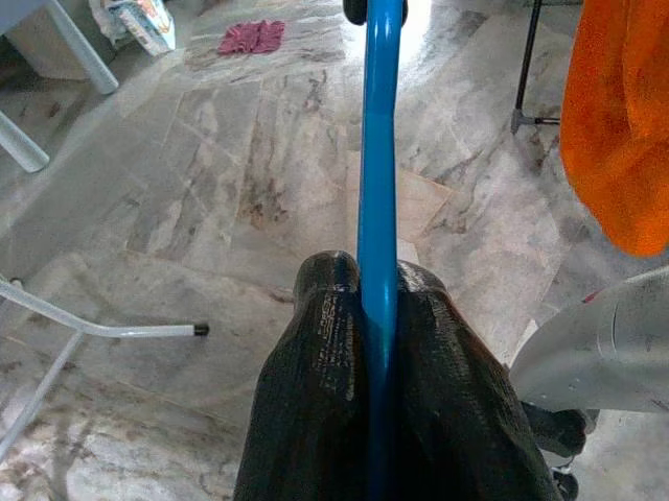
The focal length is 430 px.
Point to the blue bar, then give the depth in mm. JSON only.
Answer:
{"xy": [376, 157], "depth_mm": 89}

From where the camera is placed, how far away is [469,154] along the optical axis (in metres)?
1.143

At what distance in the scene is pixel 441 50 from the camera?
4.748 ft

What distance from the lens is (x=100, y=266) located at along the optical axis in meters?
1.086

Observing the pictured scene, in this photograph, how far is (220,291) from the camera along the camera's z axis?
99.2 centimetres

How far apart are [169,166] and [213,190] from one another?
0.656 feet

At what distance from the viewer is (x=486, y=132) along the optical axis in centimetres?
118.5

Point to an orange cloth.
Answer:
(617, 116)

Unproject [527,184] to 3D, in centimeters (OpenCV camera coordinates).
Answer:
(46.8, -16.1, 105.8)

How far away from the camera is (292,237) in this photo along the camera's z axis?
1058 mm

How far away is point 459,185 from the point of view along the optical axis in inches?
42.74

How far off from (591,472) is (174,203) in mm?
1116

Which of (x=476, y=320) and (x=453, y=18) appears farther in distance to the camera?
(x=453, y=18)

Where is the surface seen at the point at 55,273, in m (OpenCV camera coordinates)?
(-0.731, 0.065, 1.094)

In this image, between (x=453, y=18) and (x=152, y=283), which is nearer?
(x=152, y=283)

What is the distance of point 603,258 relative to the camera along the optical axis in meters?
0.915

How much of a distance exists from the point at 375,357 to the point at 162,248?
1121mm

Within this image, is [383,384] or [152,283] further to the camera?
[152,283]

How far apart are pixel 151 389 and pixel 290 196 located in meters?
0.568
